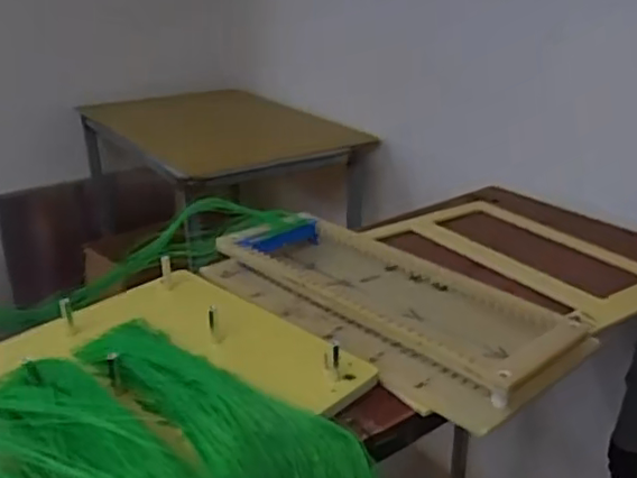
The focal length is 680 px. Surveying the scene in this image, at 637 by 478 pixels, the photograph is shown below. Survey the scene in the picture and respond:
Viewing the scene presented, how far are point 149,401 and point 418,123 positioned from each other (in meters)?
0.770

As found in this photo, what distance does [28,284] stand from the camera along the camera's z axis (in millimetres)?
1377

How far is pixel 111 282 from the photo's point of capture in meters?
0.708

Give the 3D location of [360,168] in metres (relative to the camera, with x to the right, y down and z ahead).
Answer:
(0.074, -0.124, 1.202)

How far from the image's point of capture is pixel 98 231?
139.6 centimetres

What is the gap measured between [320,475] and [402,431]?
0.078m

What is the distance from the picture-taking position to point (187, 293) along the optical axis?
0.620 metres

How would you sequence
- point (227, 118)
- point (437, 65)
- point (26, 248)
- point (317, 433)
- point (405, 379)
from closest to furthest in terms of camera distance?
point (317, 433) → point (405, 379) → point (437, 65) → point (227, 118) → point (26, 248)

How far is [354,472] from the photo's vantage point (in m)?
0.454

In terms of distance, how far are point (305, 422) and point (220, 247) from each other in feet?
0.866

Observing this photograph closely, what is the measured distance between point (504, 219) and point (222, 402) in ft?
1.584

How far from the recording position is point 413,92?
1094 millimetres

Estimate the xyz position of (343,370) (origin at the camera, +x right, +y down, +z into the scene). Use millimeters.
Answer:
(19, 99, 514)

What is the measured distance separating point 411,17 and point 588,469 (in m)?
0.699

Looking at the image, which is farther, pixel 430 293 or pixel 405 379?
pixel 430 293

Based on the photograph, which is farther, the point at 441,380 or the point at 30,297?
the point at 30,297

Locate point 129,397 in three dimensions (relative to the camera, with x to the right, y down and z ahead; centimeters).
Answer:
(-13.4, 11.3, 49.3)

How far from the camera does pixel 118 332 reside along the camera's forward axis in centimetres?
54.2

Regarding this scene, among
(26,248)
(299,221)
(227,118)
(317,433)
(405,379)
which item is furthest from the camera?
(26,248)

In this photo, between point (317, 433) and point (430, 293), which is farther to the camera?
point (430, 293)

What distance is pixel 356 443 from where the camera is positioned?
460mm

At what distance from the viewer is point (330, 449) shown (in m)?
0.448

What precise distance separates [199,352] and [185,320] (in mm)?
52
